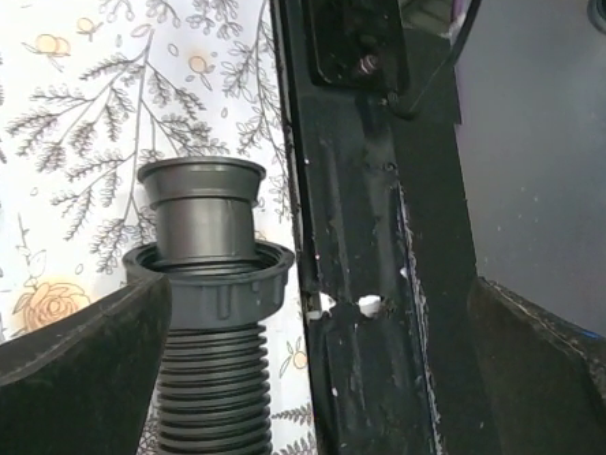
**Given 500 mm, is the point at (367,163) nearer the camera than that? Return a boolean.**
true

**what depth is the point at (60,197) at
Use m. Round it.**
Depth: 0.23 m.

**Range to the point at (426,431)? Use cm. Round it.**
It's 30 cm away.

